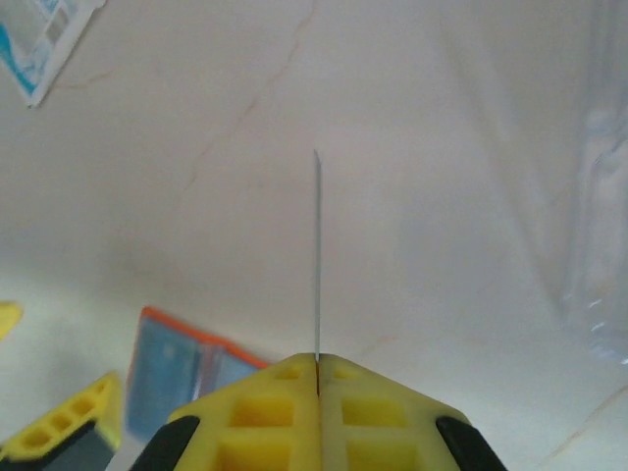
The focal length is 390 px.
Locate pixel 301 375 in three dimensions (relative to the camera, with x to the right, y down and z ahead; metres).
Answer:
(-0.002, 0.029, 0.080)

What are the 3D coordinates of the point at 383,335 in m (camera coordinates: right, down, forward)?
(0.042, 0.058, 0.226)

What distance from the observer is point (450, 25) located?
19.8cm

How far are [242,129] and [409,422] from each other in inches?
8.59

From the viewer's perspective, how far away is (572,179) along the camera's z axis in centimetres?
18.4

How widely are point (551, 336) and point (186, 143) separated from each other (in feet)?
0.812

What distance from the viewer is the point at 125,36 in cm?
27.6

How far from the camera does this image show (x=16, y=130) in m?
0.328

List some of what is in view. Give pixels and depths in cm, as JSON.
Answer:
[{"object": "card", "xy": [317, 255], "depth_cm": 23.6}, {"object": "holder", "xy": [177, 368], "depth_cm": 27.6}]

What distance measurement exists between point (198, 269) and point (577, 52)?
0.817ft

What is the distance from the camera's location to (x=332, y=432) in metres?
0.060

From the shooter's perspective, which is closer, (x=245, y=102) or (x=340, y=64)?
(x=340, y=64)

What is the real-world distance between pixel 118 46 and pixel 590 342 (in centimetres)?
35.0

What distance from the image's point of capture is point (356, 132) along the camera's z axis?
0.221 metres

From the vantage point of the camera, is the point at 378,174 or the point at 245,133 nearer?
the point at 378,174

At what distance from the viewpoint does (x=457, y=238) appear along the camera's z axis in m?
0.206

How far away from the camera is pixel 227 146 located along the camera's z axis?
0.830 ft
